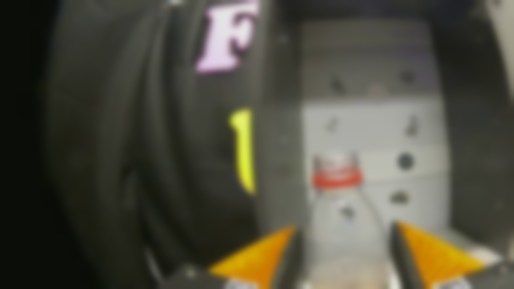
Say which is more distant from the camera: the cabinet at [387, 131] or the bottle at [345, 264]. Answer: The cabinet.
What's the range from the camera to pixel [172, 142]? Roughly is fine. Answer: 99 centimeters.
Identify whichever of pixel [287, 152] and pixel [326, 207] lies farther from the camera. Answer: Pixel [287, 152].
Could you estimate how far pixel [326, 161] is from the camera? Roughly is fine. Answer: 13 centimeters.
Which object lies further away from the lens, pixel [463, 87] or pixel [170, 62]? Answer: Pixel [170, 62].
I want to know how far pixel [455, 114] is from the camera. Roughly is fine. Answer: 43 centimeters.
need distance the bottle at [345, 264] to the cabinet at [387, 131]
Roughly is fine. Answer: 50 centimeters.
